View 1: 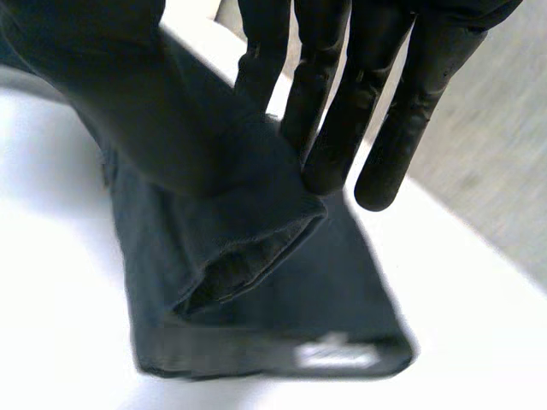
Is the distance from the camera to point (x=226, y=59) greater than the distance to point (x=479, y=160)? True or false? True
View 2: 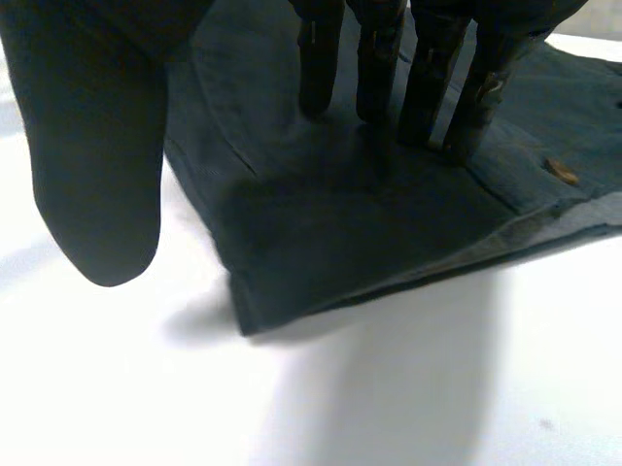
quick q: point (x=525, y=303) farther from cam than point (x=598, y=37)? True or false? False
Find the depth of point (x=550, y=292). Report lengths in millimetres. Around 296 mm
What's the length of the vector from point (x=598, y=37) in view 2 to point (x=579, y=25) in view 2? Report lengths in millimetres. Around 35 mm
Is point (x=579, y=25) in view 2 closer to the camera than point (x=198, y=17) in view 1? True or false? True
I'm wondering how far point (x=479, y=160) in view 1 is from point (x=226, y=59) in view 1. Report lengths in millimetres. Around 562 mm
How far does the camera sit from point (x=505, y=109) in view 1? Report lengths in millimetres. Around 576 mm
